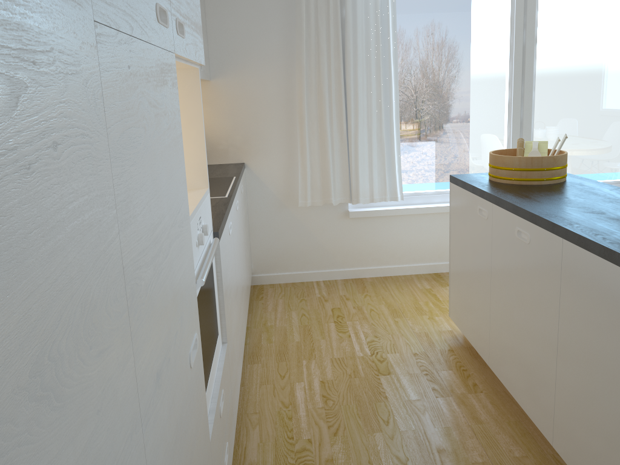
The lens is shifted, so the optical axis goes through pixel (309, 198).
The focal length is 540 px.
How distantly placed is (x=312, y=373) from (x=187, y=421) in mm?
1697

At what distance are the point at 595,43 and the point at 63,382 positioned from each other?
176 inches

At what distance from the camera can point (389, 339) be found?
3.13 m

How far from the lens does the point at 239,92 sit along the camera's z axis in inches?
151

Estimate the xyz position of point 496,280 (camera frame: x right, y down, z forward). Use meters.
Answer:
(0.85, 0.37, 2.44)

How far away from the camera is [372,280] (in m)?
4.11

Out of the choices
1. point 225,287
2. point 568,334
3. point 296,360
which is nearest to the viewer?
point 568,334

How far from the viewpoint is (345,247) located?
163 inches

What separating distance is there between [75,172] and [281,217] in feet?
11.3

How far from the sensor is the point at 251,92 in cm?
385

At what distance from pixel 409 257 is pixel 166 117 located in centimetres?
329

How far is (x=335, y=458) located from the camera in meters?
2.15

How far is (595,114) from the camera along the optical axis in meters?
4.16

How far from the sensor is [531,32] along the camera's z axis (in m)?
3.97

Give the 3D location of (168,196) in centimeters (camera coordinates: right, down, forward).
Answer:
(-29, 0, 111)

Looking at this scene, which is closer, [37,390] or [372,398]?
[37,390]

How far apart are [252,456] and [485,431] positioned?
0.99m

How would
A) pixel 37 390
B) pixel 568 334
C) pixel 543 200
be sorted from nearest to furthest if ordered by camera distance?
1. pixel 37 390
2. pixel 568 334
3. pixel 543 200

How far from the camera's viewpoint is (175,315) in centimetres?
111

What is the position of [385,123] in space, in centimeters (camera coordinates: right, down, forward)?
(55, -55, 392)

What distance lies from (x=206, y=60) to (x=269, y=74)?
459 millimetres

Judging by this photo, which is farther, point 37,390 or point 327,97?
point 327,97

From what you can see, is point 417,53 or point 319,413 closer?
point 319,413
